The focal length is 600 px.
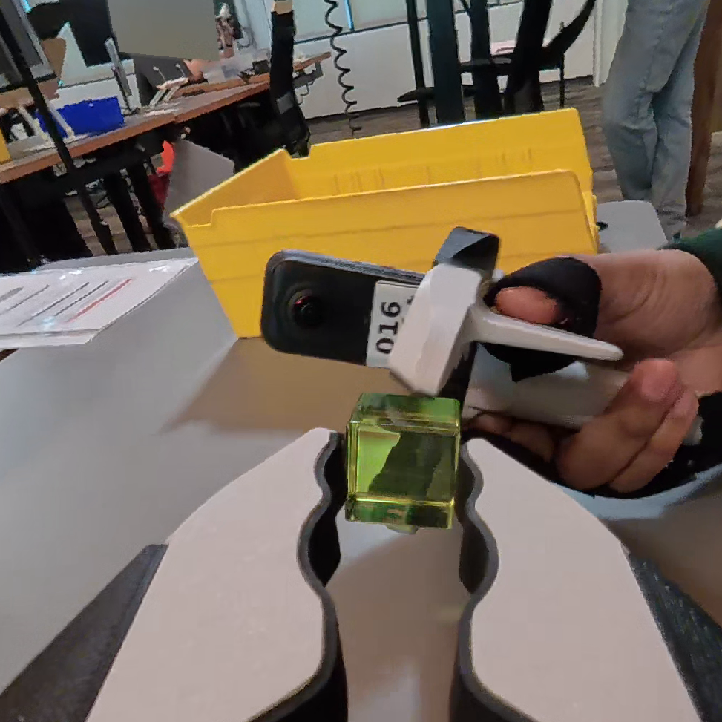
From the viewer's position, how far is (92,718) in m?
0.064

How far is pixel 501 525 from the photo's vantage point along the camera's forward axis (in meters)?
0.093

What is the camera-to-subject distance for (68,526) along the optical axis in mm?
329

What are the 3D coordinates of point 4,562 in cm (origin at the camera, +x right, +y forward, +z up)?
(-18.3, 31.2, -10.8)

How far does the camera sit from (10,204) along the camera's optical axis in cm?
145.5

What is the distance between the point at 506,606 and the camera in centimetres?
7.6

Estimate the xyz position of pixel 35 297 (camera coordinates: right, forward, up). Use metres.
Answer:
(-0.360, 0.739, 0.057)

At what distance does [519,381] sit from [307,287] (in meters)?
0.106

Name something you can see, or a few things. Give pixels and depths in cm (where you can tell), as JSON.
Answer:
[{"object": "yellow bin", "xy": [392, 229], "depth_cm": 42.7}, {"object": "person", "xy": [662, 44], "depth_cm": 181.5}, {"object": "clear green cube", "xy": [404, 461]}, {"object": "grey table", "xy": [7, 545], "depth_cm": 32.4}]

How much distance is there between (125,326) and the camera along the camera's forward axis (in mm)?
603

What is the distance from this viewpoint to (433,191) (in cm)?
40.5

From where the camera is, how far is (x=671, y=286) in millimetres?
238
